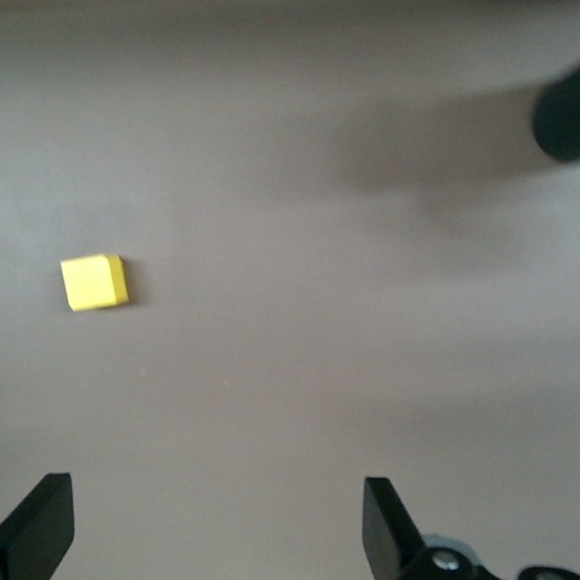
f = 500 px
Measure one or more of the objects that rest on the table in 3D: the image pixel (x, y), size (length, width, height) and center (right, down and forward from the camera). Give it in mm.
yellow cube: [99, 281]; [57, 54, 48]; [-207, -10, 526] mm

